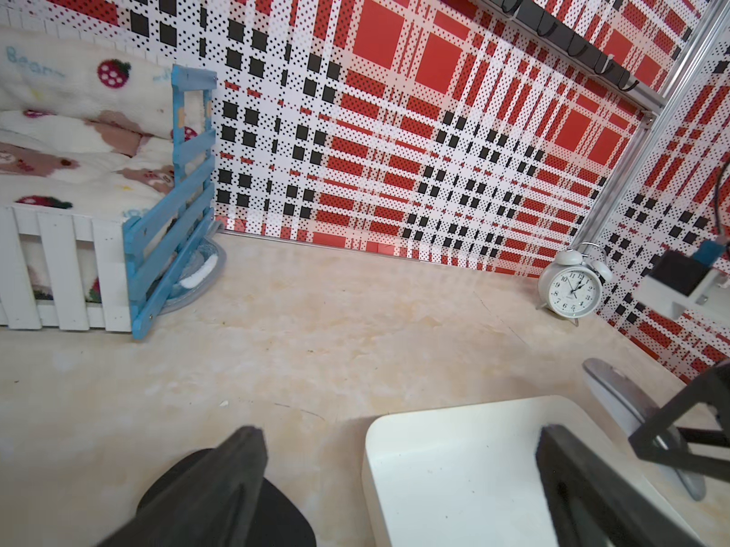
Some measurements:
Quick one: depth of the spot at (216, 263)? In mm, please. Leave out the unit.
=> 416
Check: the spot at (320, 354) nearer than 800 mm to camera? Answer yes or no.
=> yes
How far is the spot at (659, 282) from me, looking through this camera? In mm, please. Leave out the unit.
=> 221
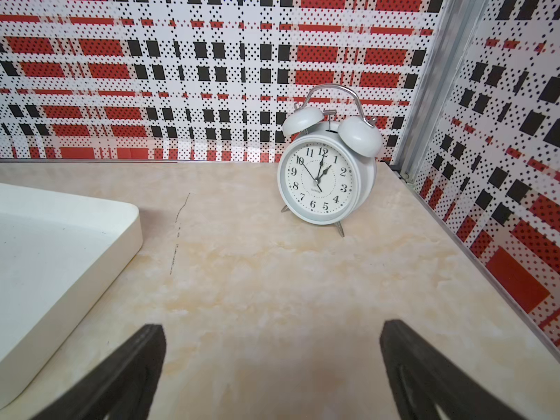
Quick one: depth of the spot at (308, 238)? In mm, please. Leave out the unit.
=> 305
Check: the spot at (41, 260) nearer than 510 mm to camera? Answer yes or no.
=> yes
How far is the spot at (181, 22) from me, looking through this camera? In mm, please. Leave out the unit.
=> 367
